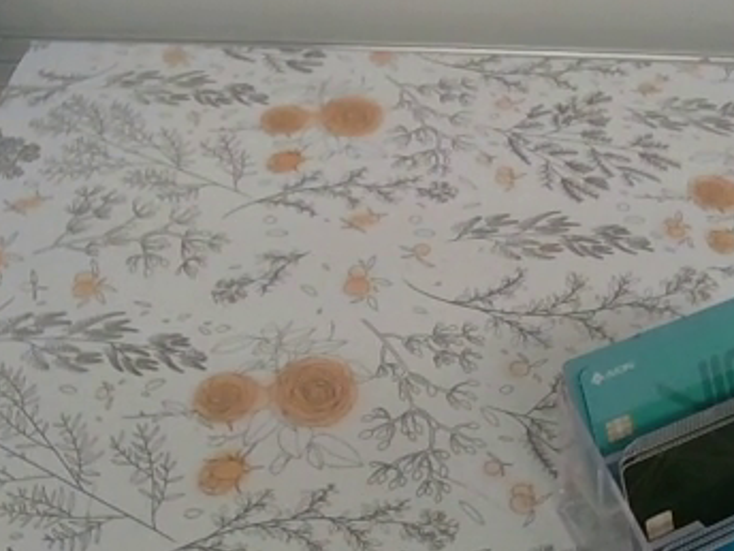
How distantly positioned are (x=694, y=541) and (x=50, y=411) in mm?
284

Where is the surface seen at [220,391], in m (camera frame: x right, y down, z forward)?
(-0.068, 0.055, 0.398)

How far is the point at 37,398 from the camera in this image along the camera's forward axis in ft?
1.310

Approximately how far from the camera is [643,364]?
0.316 m

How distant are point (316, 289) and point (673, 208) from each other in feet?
0.677

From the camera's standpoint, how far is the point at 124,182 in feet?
1.626

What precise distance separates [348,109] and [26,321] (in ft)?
0.747

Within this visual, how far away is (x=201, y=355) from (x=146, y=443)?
5.1cm

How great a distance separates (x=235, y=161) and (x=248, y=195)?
0.030m

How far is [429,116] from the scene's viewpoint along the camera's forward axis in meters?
0.526

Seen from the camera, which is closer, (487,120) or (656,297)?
(656,297)

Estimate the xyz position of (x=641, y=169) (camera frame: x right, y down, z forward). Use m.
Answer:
(0.162, -0.062, 0.488)

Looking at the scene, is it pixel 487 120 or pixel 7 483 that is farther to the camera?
pixel 487 120

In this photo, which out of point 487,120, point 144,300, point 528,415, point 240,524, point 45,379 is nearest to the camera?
point 240,524

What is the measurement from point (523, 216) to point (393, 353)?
11.7cm

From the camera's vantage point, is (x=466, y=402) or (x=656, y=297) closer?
(x=466, y=402)

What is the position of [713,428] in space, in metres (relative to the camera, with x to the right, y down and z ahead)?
(0.128, 0.056, 0.301)

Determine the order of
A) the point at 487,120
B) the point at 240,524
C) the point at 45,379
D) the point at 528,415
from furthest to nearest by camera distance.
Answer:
the point at 487,120
the point at 45,379
the point at 528,415
the point at 240,524

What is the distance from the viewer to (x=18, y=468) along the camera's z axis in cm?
37.6

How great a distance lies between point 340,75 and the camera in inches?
21.94

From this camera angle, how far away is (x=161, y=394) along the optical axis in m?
0.398

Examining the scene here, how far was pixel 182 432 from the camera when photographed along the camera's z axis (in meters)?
0.384

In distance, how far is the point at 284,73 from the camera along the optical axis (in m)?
0.561
